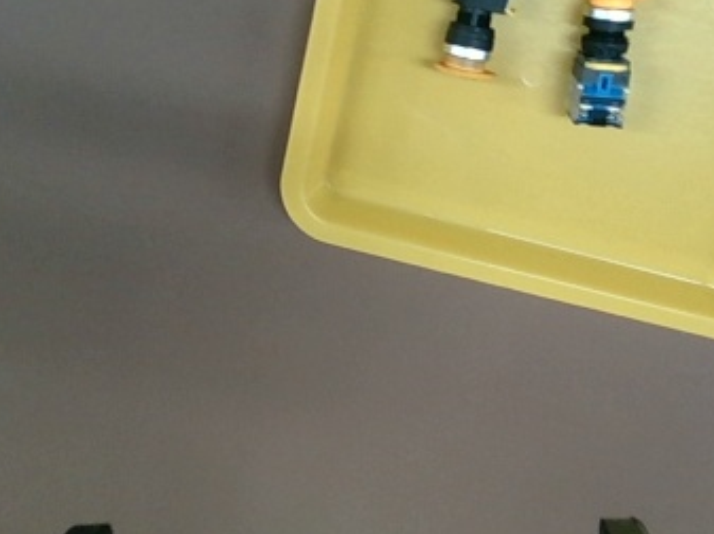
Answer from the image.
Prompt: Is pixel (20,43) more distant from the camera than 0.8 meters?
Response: Nope

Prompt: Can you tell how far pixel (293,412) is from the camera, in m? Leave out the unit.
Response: 0.612

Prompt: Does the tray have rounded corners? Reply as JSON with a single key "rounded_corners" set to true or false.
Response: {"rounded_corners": true}

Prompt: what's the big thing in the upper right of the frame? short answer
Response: a yellow tray

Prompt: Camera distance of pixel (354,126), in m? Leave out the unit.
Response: 0.524

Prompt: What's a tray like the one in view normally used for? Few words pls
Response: holding or carrying items

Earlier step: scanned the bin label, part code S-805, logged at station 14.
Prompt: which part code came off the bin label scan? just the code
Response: S-805

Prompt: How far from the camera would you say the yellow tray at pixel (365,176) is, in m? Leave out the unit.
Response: 0.536

